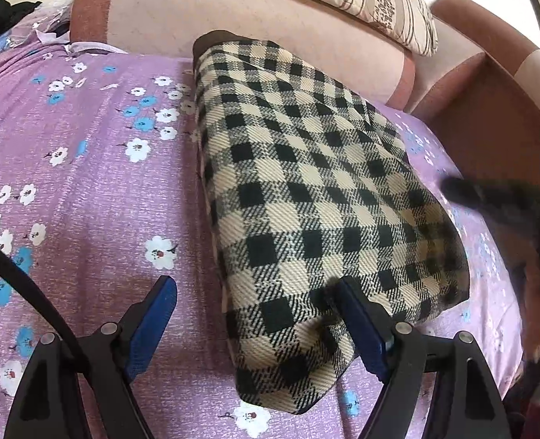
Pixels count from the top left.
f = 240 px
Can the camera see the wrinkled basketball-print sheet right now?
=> No.
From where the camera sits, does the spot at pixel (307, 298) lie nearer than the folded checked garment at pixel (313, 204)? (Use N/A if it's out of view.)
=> Yes.
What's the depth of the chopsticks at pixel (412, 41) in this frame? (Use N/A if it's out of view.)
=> N/A
